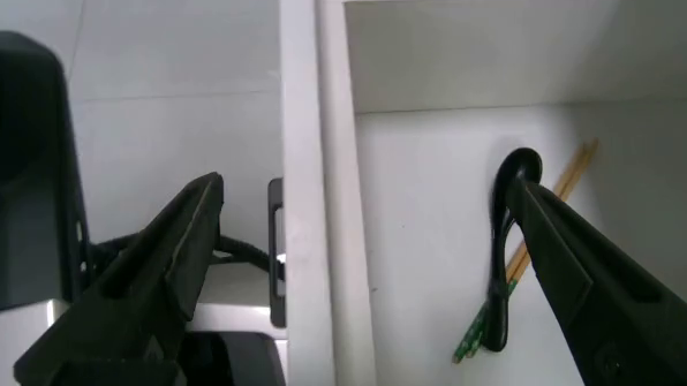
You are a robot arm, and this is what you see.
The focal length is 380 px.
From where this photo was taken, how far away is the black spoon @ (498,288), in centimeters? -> 31.0 cm
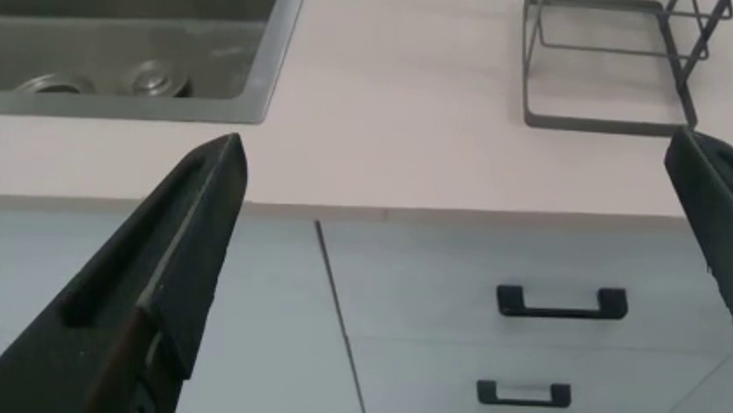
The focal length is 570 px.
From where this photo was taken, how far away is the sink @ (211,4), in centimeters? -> 74.1 cm
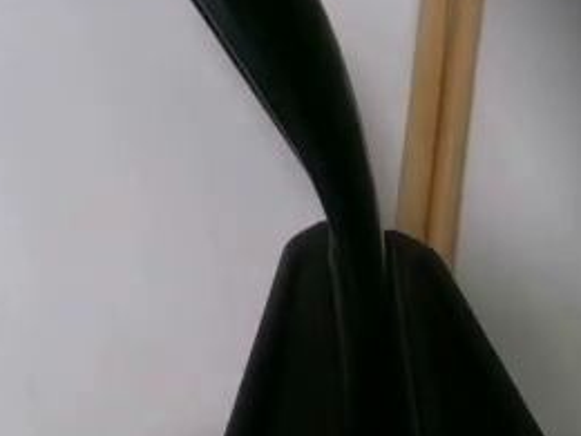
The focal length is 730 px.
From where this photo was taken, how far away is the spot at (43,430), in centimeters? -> 16.3 cm
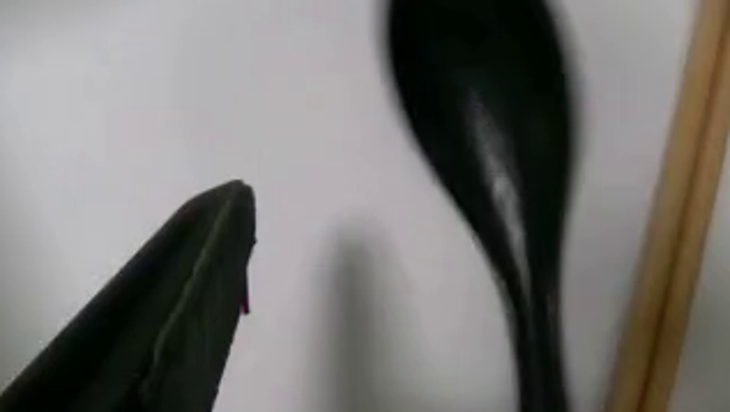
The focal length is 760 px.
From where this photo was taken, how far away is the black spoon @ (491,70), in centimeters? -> 16.7 cm
